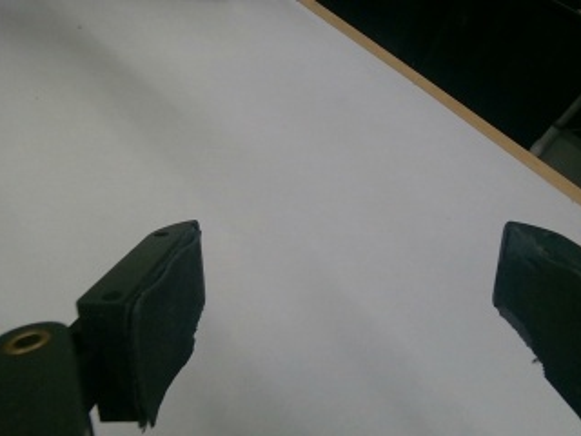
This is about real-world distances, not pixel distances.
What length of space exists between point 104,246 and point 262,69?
22.1 centimetres

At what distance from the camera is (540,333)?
0.08 m

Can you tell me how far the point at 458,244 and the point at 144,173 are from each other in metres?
0.20

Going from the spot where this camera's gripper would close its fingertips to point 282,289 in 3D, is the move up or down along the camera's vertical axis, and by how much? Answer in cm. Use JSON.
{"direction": "down", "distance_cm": 2.7}

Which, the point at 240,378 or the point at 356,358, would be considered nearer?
the point at 240,378

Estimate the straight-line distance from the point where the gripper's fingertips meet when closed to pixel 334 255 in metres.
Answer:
0.10

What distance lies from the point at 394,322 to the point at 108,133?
0.18 m

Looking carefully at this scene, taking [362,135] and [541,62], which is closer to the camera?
[362,135]

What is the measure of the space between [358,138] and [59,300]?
0.745 ft

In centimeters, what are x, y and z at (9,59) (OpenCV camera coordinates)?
(-16.6, -9.5, 24.4)

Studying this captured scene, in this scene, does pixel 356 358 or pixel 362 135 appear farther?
pixel 362 135

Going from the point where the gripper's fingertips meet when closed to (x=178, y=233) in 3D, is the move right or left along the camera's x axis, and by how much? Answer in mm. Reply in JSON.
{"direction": "left", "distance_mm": 40}

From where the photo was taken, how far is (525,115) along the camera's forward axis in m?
1.46

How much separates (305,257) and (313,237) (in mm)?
16

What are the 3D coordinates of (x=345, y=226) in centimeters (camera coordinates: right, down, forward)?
(3.3, 0.5, 23.1)

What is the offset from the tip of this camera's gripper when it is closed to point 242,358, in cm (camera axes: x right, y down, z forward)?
(-3.5, 4.9, 4.6)

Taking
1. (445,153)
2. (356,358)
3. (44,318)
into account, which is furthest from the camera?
(445,153)

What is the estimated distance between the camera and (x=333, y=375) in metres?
0.16

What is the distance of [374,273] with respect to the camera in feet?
0.69

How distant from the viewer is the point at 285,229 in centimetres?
21.4

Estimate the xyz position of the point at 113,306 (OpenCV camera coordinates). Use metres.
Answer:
(-0.027, 0.014, 0.063)

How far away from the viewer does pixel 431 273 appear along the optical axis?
0.738 ft

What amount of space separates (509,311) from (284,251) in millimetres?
126

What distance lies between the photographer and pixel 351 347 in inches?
6.91

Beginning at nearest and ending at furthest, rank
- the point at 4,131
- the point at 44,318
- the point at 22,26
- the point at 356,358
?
the point at 44,318, the point at 356,358, the point at 4,131, the point at 22,26

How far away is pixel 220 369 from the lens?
152mm

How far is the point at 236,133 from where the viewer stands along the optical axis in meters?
0.26
